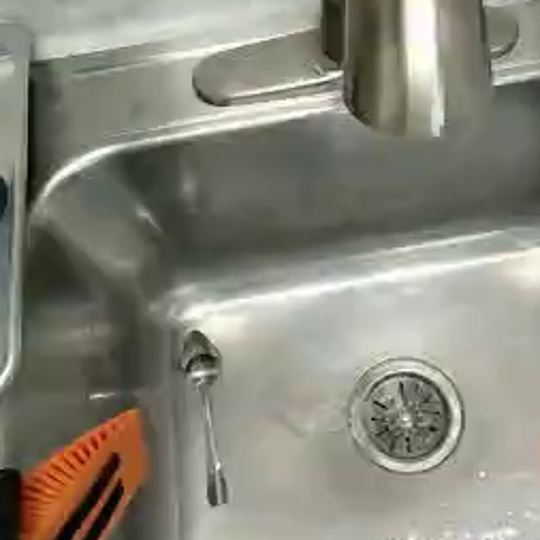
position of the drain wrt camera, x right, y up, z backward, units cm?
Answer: [6.5, -9.7, -47.7]
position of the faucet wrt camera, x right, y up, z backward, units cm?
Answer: [2.0, 9.0, -15.8]
